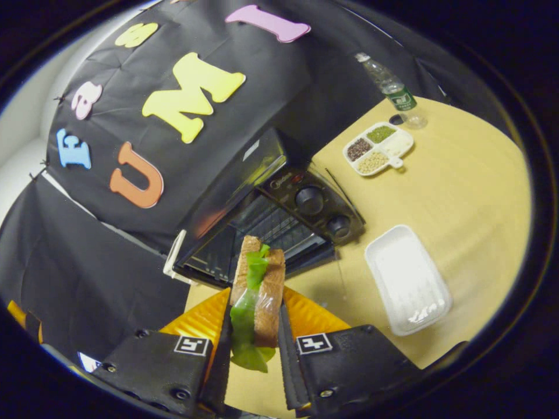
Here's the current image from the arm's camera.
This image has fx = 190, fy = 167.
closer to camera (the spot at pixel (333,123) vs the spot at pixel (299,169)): The spot at pixel (299,169).
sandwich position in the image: (256,297)
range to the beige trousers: No beige trousers in this image.
